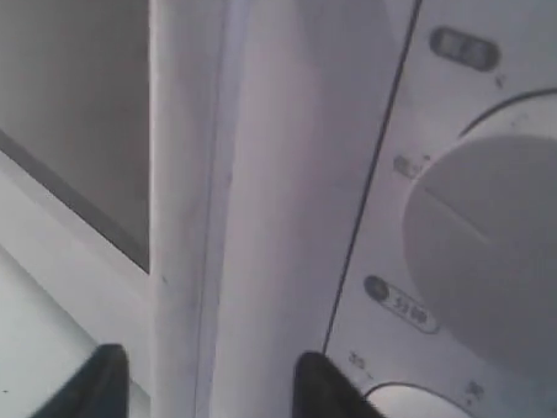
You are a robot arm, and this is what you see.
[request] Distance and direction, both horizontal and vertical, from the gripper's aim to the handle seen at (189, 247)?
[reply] Left by 0.2 inches, then up by 0.9 inches
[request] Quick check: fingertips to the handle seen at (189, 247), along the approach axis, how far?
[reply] 1.0 inches
